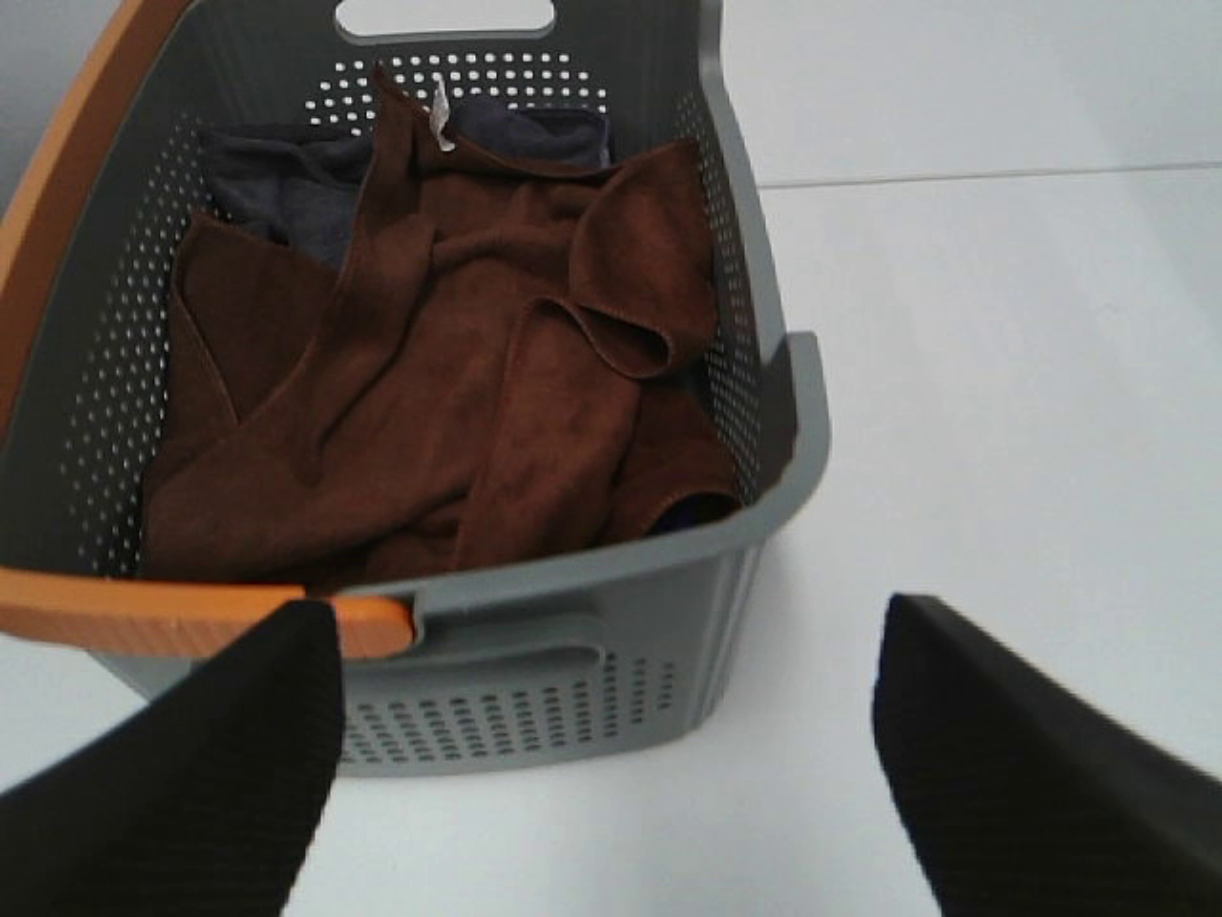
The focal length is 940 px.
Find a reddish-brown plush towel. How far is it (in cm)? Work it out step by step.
Position in the image: (461, 402)
Edge pixels: (173, 351), (712, 295)
Size in pixels = sqrt((712 - 173)^2 + (351 - 295)^2) = 542 px
Physical size: about 24.1 cm
Depth = focal length * physical size / size in pixels = 940 * 24.1 / 542 = 41.8 cm
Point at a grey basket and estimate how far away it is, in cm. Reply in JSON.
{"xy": [587, 654], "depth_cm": 29.0}
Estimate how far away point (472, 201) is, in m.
0.486
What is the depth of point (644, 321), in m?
0.405
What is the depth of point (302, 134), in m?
0.504
